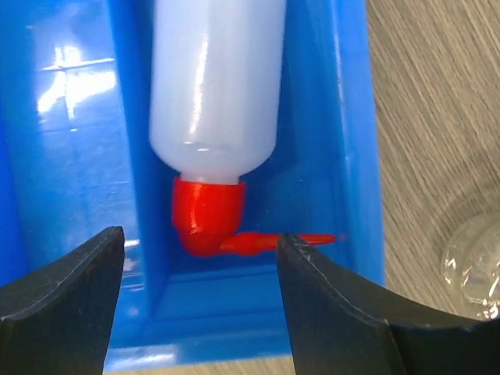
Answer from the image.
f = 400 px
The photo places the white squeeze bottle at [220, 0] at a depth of 157 mm.
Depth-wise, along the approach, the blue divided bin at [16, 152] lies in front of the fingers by 77 mm.
